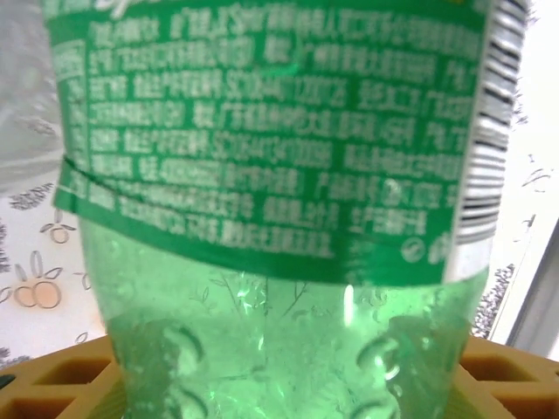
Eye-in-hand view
**Question:** What is the depth value of the spot at (x=503, y=227)? No need to be exact. Reply in plain English.
**Answer:** Seen from the camera, the spot at (x=503, y=227) lies at a depth of 11 centimetres.

**Question:** What is the depth value of the spot at (x=504, y=291)? No need to be exact. Reply in plain English.
**Answer:** Seen from the camera, the spot at (x=504, y=291) lies at a depth of 12 centimetres.

**Question:** What is the depth value of the spot at (x=524, y=172)? No need to be exact. Reply in plain English.
**Answer:** Seen from the camera, the spot at (x=524, y=172) lies at a depth of 11 centimetres.

**Question:** What is the depth value of the spot at (x=477, y=311)? No need to be exact. Reply in plain English.
**Answer:** Seen from the camera, the spot at (x=477, y=311) lies at a depth of 12 centimetres.

